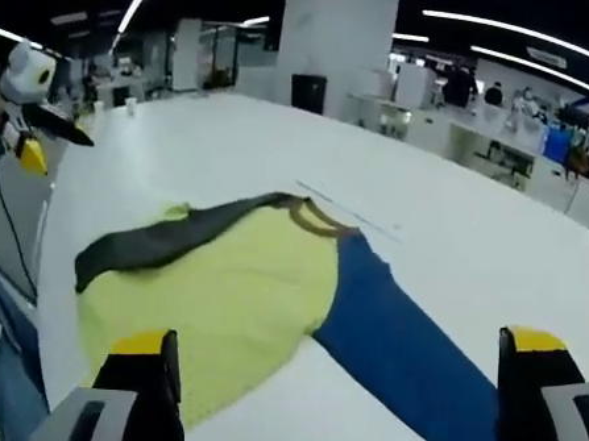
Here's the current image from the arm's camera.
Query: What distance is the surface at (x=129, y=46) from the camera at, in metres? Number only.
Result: 4.499
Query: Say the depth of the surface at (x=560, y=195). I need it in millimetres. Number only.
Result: 1332
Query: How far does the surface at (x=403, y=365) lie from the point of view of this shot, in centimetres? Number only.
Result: 25.3
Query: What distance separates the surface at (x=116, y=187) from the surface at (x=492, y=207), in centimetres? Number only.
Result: 93.8
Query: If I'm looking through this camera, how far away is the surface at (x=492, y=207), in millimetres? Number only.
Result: 595
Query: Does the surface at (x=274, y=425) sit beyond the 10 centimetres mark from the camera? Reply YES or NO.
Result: YES
